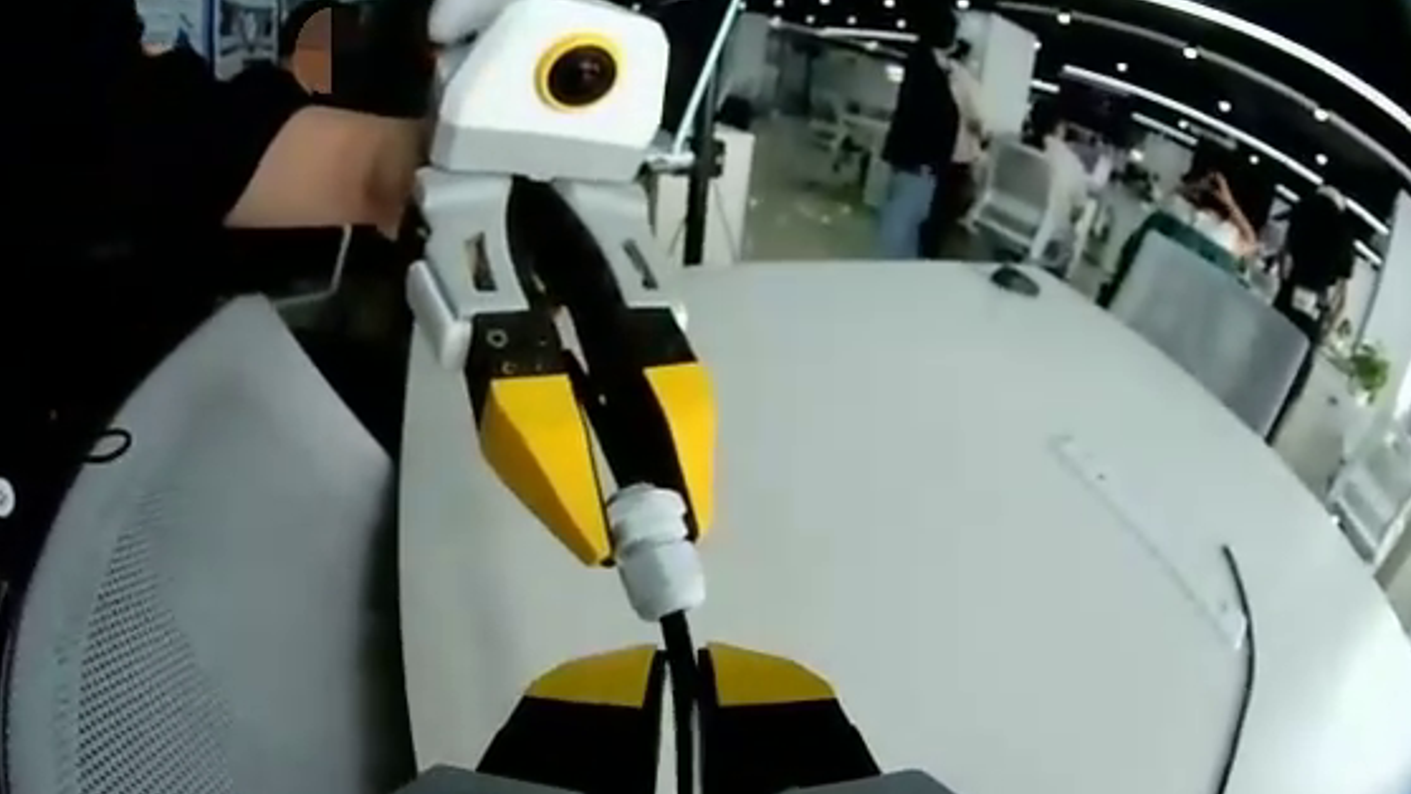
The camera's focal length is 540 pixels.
how wide would u say the gland located at [653, 544] is
1.8 centimetres.
